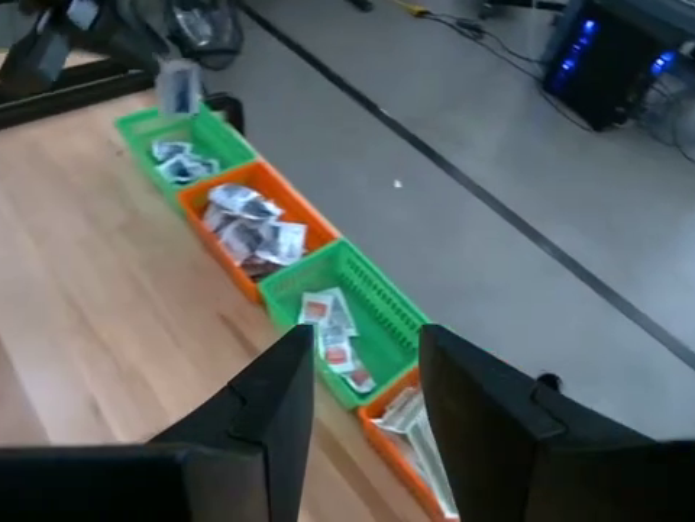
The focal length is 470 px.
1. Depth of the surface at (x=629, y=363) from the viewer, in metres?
1.60 m
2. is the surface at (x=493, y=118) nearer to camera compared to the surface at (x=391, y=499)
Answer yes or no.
no
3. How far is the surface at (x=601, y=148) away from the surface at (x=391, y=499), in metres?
2.50 m
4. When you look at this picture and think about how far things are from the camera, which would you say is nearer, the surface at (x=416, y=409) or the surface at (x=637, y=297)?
the surface at (x=416, y=409)
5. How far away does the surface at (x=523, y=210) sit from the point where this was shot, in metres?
2.01 m
